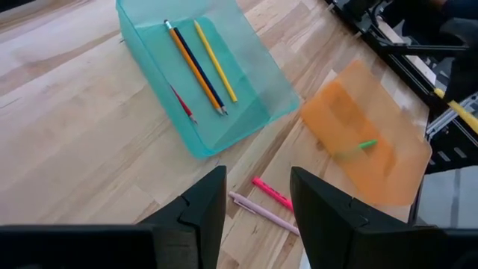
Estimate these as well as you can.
Query: If you cropped rows off the bottom of the photo one at a time, which of the pink pen @ [264, 187] or the yellow stick @ [196, 25] would disappear first?
(A) the yellow stick (B) the pink pen
Result: B
Query: If a horizontal line sweeps up the photo from its bottom edge, which would it touch first, the pink pen @ [264, 187] or the yellow stick @ [196, 25]?
(A) the pink pen (B) the yellow stick
Result: A
